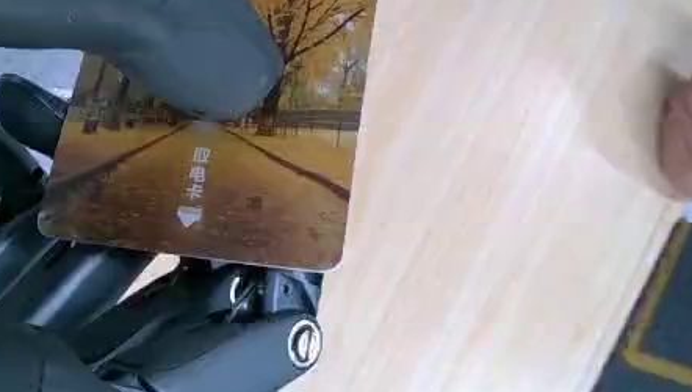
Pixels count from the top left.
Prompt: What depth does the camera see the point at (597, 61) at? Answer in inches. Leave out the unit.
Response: 16.3

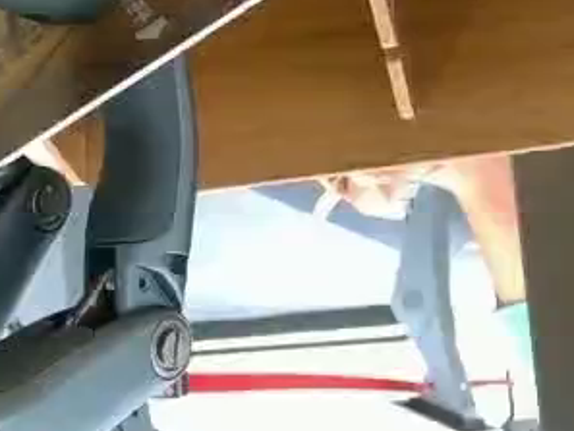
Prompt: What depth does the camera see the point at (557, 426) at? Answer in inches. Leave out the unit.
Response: 10.6

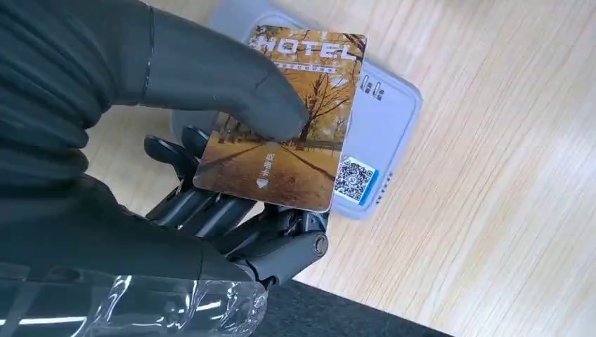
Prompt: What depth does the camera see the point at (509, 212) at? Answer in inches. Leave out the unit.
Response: 9.4

